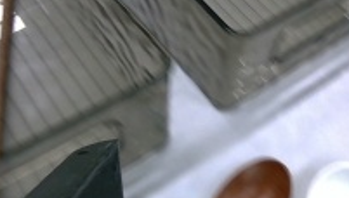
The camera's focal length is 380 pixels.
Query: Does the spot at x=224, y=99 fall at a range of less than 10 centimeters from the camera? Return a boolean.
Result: false
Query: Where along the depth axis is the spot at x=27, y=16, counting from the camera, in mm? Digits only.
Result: 302
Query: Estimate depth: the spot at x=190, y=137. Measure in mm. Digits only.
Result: 246
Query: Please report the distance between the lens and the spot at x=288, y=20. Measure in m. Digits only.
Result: 0.204
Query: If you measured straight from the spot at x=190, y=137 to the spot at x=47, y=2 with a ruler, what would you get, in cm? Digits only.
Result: 15.7
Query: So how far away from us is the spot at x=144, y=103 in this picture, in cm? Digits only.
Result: 19.0
